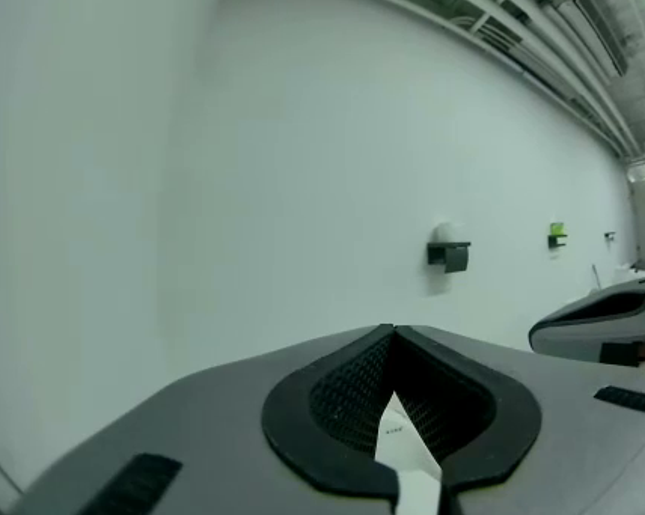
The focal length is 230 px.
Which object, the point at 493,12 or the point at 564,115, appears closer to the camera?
the point at 493,12

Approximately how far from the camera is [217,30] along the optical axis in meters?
0.685

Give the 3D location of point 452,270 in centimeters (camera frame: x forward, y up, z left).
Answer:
(83.7, -6.9, -52.5)

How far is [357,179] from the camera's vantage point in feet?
2.750

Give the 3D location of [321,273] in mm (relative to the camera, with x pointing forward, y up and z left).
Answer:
(835, -57, 3)

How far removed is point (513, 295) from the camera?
40.81 inches

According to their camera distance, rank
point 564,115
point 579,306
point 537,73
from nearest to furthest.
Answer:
point 579,306, point 537,73, point 564,115

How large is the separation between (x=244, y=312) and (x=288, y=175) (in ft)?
1.605

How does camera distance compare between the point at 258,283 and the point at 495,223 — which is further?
the point at 495,223

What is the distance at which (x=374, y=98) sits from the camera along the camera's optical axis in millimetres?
827

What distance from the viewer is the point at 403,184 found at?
0.875 m

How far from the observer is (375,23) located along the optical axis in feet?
2.613

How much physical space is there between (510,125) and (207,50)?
5.773 feet

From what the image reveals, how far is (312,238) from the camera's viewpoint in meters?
0.823

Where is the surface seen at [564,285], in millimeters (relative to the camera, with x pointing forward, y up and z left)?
(1177, -330, -1850)

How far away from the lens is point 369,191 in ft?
2.790

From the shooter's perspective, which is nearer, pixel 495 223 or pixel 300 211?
pixel 300 211

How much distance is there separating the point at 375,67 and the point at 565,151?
201.3 cm

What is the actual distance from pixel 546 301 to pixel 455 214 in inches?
42.87

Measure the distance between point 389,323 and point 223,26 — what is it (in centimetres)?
144.3

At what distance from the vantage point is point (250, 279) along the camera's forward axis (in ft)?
2.589

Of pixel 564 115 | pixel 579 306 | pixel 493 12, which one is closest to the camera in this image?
pixel 579 306

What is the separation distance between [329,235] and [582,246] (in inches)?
92.49
